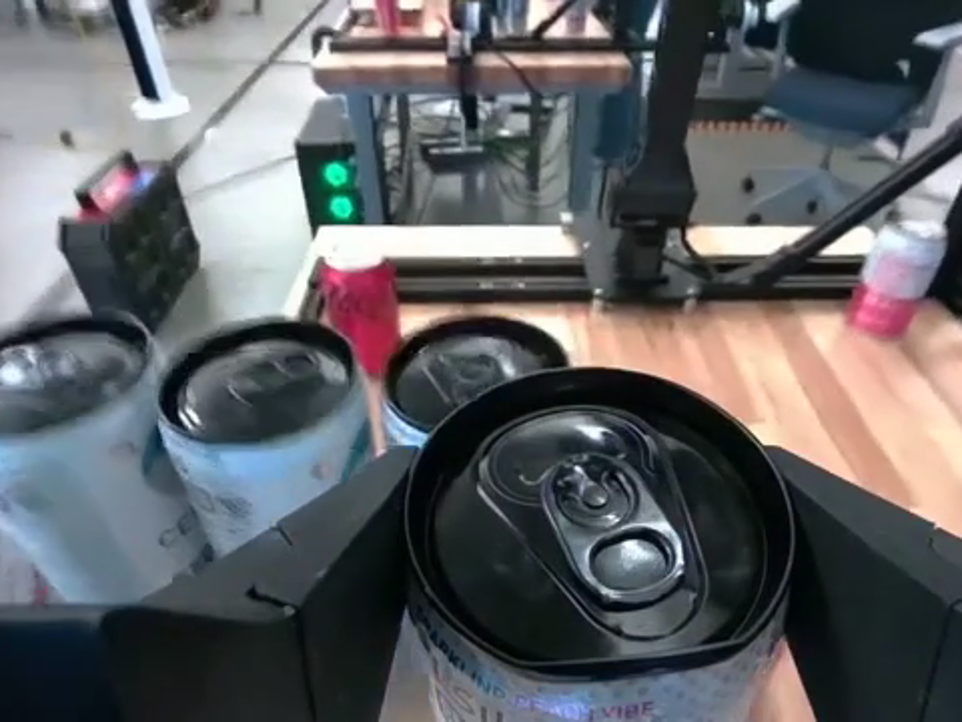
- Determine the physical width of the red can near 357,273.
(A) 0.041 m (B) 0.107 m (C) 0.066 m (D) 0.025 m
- (C)
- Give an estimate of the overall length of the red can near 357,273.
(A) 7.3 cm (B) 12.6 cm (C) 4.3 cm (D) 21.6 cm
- (B)
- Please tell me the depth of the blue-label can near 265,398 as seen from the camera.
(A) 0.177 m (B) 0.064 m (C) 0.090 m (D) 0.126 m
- (A)
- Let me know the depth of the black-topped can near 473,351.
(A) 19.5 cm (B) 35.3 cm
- (A)
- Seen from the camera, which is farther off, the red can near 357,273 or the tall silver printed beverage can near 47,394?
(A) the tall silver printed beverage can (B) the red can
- (B)
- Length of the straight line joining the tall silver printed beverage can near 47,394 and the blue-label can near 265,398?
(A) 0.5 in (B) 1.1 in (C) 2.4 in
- (C)
